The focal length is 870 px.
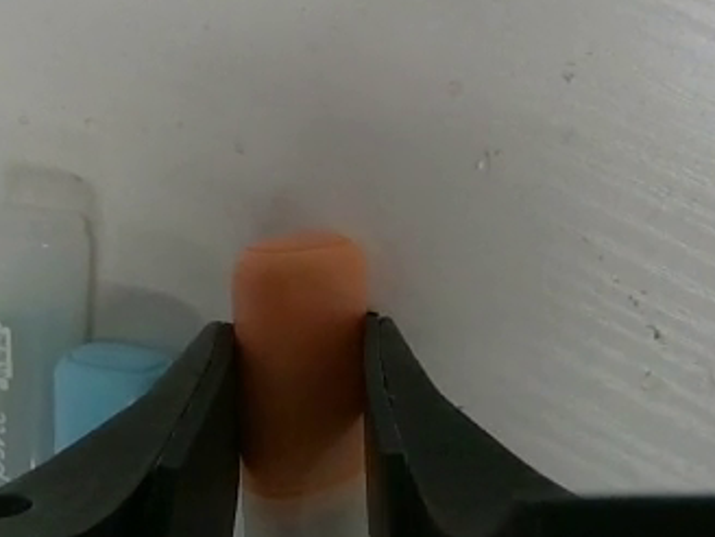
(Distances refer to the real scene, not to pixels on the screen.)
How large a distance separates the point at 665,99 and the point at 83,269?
109 mm

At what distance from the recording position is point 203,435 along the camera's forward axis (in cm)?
10.0

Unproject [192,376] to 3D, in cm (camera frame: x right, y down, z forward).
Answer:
(-2.2, 1.4, 11.5)

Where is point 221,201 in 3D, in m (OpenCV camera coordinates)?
(-0.025, -0.012, 0.156)

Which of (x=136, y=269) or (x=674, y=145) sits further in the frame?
(x=136, y=269)

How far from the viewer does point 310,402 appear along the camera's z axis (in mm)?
143

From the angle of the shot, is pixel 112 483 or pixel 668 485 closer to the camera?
pixel 112 483

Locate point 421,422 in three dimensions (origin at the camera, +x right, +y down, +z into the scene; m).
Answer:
(0.007, 0.017, 0.098)

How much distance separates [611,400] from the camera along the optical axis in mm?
144

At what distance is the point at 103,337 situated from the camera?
16.7 cm

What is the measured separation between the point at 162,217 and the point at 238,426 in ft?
0.148

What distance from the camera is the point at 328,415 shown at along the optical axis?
14.5 cm

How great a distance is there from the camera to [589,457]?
147 millimetres

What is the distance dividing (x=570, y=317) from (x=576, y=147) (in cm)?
2.8

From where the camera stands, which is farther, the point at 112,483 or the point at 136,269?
the point at 136,269

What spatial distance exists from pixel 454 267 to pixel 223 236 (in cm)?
4.2

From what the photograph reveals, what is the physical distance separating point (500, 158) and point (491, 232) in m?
0.012

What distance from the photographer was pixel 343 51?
0.145 m

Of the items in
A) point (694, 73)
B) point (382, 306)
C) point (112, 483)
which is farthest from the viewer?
point (382, 306)

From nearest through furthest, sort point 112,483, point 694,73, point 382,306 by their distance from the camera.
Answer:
point 112,483 → point 694,73 → point 382,306

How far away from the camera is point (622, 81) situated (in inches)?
5.28

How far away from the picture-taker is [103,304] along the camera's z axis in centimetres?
16.6

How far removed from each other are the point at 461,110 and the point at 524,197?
0.058 ft
